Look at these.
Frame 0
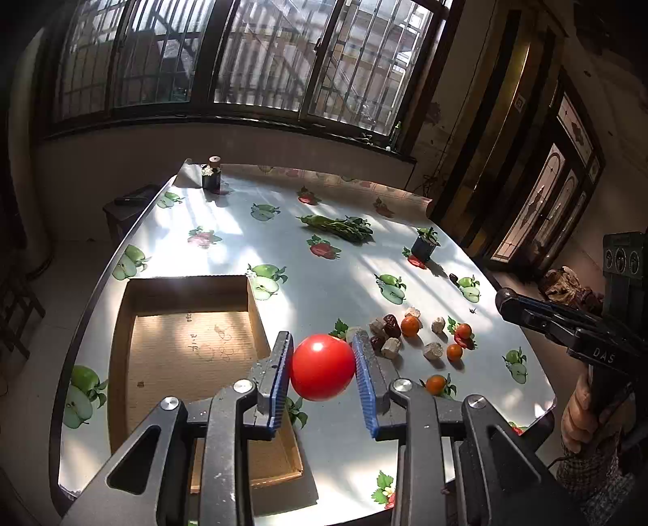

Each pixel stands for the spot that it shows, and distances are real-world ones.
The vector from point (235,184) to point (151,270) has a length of 0.421 metres.
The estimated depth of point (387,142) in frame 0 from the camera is 1.424 metres.
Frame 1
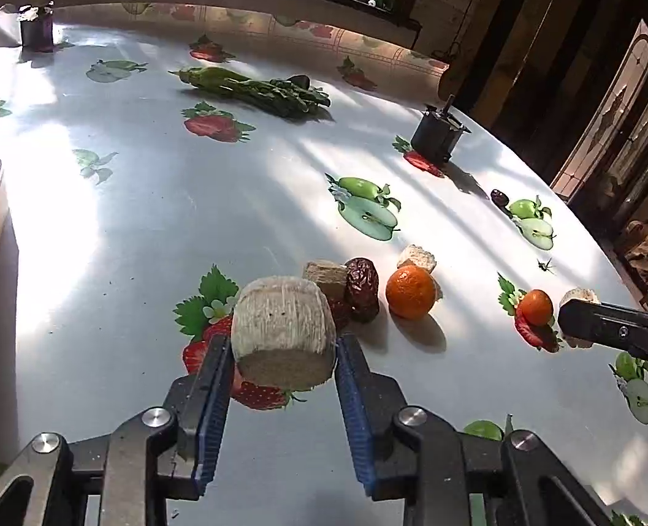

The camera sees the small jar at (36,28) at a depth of 0.364 metres.
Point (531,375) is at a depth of 0.264 metres.
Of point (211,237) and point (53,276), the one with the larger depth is point (211,237).
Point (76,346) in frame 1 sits 0.161 metres from the camera.
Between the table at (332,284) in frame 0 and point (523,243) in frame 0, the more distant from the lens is point (523,243) in frame 0.
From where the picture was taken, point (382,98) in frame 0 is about 1.253 metres away.
